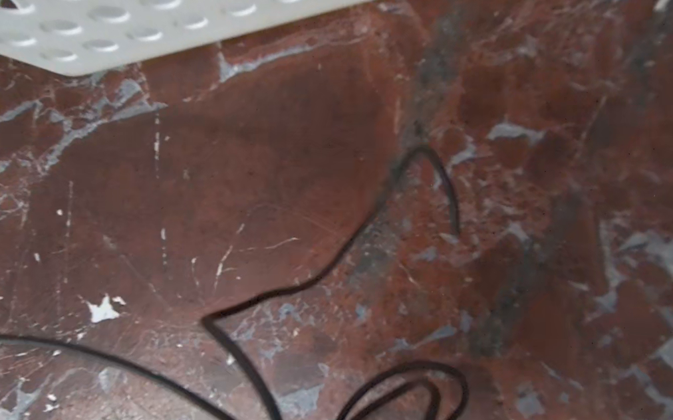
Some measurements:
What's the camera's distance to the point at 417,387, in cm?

13.8 cm

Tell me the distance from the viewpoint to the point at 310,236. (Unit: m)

0.145 m

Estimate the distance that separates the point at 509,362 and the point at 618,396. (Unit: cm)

3.0 cm

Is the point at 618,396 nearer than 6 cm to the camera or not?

no

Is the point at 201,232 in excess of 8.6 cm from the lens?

yes

